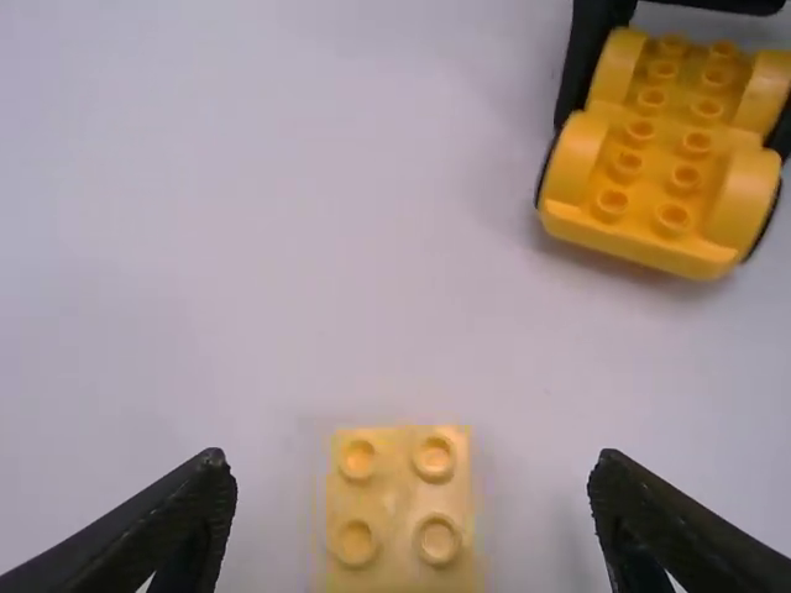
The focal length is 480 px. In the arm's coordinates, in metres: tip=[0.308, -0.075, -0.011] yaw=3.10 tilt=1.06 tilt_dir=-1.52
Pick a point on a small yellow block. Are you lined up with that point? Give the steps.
Small yellow block: pixel (402, 509)
Spot straight below the gripper: (408, 476)
Gap right in the picture ≈ -0.001 m
Gap up in the picture ≈ -0.007 m
Picture right, in the arm's axes = (cos(yaw), sin(yaw)) = (cos(3.10), sin(3.10)) = (-0.999, 0.042)
Picture up, in the arm's axes = (-sin(yaw), cos(yaw)) = (-0.042, -0.999)
Move = gap right × picture right + gap up × picture up = -0.001 × (-0.999, 0.042) + (-0.007) × (-0.042, -0.999) = (0.001, 0.007) m
New position = tip + move = (0.308, -0.075) + (0.001, 0.007) = (0.309, -0.068) m
Distance to move = √(0.001² + 0.007²) = 0.007 m
Lined up (within 0.02 m)? 0.007 < 0.02, so yes
